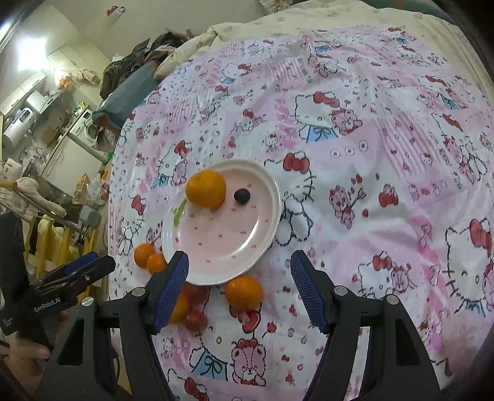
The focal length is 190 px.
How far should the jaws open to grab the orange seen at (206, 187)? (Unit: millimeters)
63 mm

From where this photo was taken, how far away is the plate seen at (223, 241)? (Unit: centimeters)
27.0 cm

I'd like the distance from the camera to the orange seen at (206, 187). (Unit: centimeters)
27.4 cm

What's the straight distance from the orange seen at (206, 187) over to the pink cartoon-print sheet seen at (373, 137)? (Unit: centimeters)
25.6 cm

